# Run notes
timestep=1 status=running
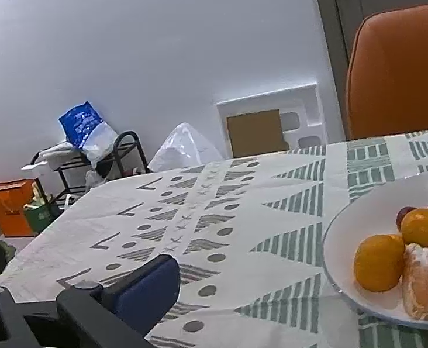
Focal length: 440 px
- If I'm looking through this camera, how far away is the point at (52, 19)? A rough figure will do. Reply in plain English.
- In this image, the depth of the point at (52, 19) is roughly 7 ft.
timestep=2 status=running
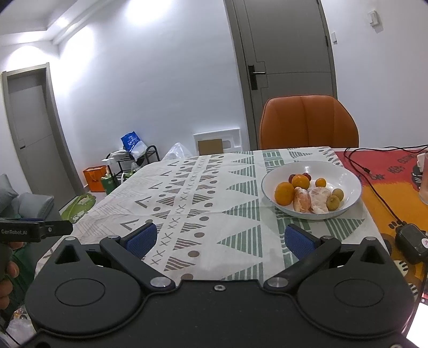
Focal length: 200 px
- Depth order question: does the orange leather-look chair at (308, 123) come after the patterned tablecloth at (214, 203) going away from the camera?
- Yes
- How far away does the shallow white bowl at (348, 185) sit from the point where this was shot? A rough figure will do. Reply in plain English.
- The image puts the shallow white bowl at (348, 185) at a depth of 1 ft.
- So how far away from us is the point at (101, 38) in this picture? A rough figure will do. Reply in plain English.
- In camera coordinates, the point at (101, 38) has a depth of 5 ft.
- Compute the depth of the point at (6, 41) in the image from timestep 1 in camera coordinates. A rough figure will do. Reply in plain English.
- The point at (6, 41) in the image from timestep 1 has a depth from the camera of 7 ft.
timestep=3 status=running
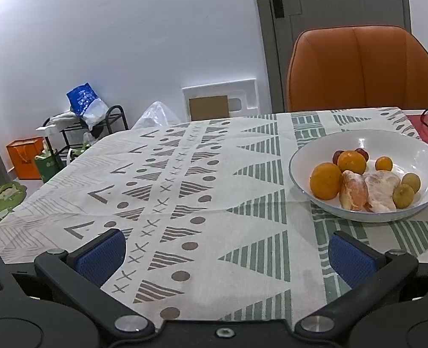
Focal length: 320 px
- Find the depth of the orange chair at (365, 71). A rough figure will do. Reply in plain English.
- In this image, the depth of the orange chair at (365, 71) is roughly 3 ft.
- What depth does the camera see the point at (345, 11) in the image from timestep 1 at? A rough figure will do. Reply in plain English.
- From the lens, the point at (345, 11) in the image from timestep 1 is about 5 ft away.
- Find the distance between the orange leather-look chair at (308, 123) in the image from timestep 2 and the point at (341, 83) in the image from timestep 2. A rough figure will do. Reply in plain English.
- The estimated distance from the point at (341, 83) in the image from timestep 2 to the orange leather-look chair at (308, 123) in the image from timestep 2 is 3 ft.
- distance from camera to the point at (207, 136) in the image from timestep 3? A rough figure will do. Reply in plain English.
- From where the picture was taken, the point at (207, 136) in the image from timestep 3 is about 2 ft away.
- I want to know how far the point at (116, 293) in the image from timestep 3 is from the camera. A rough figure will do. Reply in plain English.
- Looking through the camera, the point at (116, 293) in the image from timestep 3 is about 1 ft away.
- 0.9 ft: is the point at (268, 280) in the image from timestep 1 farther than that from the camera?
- Yes
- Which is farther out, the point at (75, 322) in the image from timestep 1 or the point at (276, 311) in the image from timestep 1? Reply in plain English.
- Depth comparison of the point at (75, 322) in the image from timestep 1 and the point at (276, 311) in the image from timestep 1: the farther is the point at (276, 311) in the image from timestep 1.
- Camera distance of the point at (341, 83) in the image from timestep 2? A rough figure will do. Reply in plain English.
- The image puts the point at (341, 83) in the image from timestep 2 at a depth of 4 ft.
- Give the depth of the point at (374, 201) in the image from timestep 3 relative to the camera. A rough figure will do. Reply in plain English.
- Along the camera's viewing axis, the point at (374, 201) in the image from timestep 3 is 1 ft out.
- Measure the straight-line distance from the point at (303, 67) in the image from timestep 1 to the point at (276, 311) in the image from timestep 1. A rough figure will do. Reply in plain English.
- The distance of the point at (303, 67) in the image from timestep 1 from the point at (276, 311) in the image from timestep 1 is about 5 ft.
